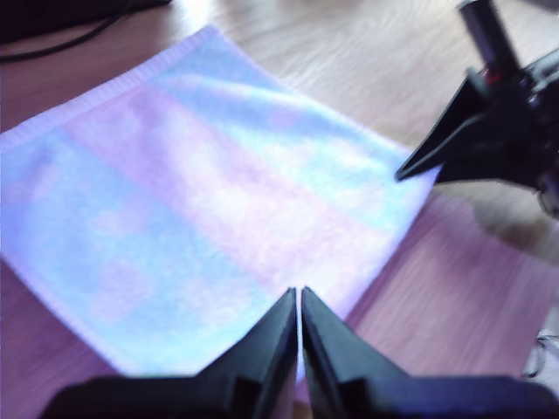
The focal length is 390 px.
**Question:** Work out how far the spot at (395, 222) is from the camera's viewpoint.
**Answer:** Estimated at 0.268 m.

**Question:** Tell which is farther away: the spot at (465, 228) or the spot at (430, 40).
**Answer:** The spot at (430, 40) is deeper.

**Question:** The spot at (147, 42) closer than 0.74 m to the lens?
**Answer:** Yes

